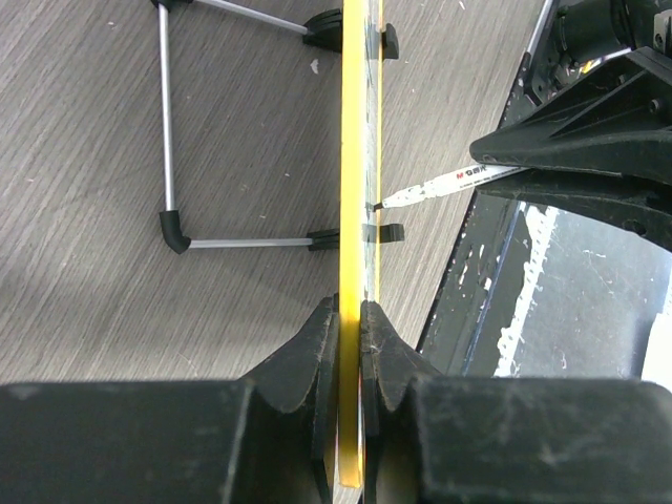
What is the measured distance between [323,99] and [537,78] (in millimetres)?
274

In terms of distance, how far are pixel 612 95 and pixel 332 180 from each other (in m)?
0.191

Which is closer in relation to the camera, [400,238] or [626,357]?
[400,238]

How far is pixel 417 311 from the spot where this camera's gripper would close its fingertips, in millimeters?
248

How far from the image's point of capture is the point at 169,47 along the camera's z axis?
0.271 m

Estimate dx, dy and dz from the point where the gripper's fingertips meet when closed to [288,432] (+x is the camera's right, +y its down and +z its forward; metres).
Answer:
(-0.010, 0.003, -0.094)

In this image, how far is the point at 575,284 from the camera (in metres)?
0.528

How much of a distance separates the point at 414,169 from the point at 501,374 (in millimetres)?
242

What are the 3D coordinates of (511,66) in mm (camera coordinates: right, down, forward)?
(181, -191, 458)

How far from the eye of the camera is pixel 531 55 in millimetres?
478

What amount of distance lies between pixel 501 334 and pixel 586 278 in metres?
0.179

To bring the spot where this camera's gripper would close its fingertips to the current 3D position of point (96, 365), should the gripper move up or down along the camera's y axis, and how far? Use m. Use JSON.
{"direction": "down", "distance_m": 0.043}

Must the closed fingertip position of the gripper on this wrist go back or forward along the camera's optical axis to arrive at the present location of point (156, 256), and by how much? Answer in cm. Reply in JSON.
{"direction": "forward", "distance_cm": 11.9}

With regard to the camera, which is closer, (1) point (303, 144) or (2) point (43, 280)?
(2) point (43, 280)

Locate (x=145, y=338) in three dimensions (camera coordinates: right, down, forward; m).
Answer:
(-0.109, 0.050, 0.265)

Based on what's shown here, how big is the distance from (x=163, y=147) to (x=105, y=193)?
0.042m

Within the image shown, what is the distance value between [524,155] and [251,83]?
184mm

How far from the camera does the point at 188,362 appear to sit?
0.278 metres

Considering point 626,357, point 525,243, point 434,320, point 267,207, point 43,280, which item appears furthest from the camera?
point 626,357

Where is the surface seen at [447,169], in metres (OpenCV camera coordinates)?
(0.101, -0.074, 0.406)

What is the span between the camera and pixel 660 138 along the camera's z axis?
153mm

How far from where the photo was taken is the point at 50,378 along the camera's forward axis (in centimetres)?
23.9

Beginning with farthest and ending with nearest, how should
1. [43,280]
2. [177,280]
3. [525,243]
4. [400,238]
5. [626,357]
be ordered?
[626,357] > [525,243] > [400,238] > [177,280] > [43,280]

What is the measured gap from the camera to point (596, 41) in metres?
0.463

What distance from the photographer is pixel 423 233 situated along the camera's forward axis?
15.34 inches

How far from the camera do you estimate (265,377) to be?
8.4cm

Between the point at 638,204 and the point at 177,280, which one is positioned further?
the point at 177,280
